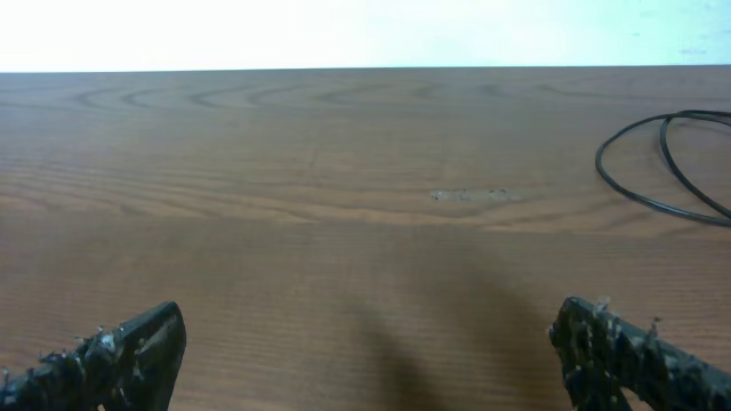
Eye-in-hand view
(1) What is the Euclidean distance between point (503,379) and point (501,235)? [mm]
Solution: 121 mm
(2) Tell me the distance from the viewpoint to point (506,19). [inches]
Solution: 20.4 in
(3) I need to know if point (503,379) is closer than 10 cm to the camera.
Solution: no
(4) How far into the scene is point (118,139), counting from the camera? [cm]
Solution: 46.6 cm
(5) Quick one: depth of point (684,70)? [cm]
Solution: 51.2 cm
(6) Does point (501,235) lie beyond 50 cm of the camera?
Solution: no
